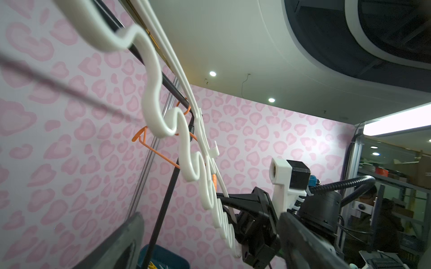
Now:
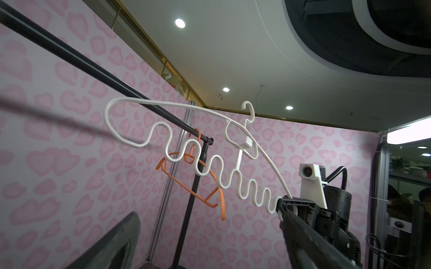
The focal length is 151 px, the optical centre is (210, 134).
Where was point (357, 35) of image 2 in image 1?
[341, 35]
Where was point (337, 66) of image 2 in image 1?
[320, 63]
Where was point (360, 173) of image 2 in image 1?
[335, 161]
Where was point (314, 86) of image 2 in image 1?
[297, 81]
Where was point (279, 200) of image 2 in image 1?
moved
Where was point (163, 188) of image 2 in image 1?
[141, 166]
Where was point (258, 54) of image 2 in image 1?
[249, 39]
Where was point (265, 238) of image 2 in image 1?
hidden
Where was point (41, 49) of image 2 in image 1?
out of view
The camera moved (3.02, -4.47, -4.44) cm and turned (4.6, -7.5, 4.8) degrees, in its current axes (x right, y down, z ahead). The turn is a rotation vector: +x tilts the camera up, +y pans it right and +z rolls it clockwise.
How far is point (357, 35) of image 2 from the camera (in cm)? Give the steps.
Same point in image 1: (341, 35)
Lens distortion: small, but non-square pixels can throw off triangulation
Depth ≈ 171.5 cm
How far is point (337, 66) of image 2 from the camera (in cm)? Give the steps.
Same point in image 1: (320, 63)
Lens distortion: small, but non-square pixels can throw off triangulation
Depth ≈ 181.2 cm
